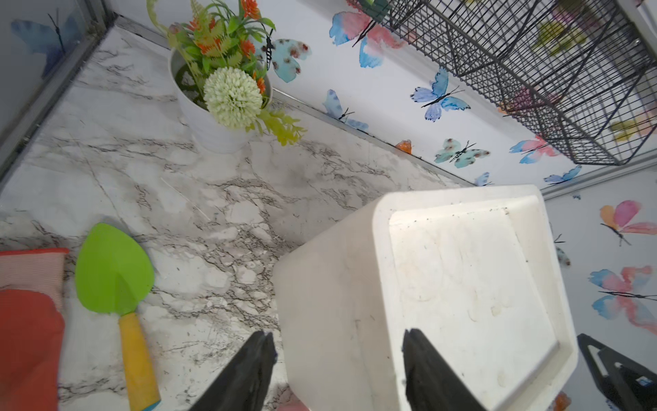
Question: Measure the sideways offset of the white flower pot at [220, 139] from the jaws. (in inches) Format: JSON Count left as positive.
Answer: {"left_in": 6.6}

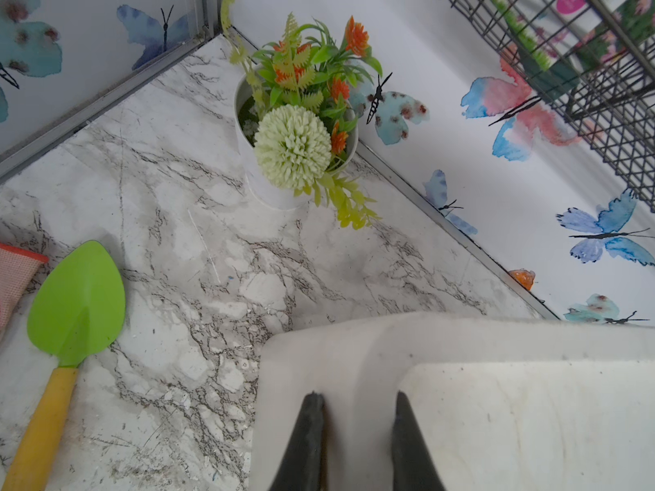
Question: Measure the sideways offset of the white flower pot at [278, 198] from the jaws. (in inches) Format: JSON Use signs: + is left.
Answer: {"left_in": 3.1}

